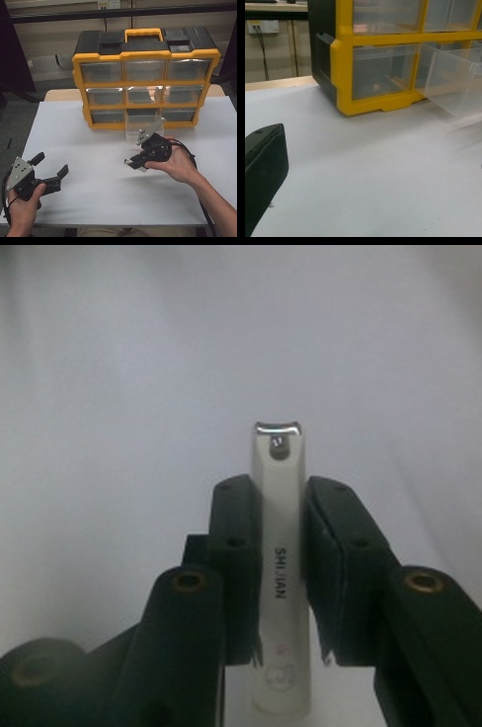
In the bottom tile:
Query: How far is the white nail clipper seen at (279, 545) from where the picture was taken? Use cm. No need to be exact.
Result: 9 cm
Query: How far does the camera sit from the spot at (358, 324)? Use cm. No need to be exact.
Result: 22 cm
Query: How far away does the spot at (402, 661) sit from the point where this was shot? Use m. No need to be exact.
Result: 0.06 m
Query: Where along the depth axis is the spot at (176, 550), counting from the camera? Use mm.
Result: 184 mm
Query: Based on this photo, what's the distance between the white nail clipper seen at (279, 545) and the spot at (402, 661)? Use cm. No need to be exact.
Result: 3 cm
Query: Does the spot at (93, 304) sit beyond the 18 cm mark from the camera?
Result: Yes
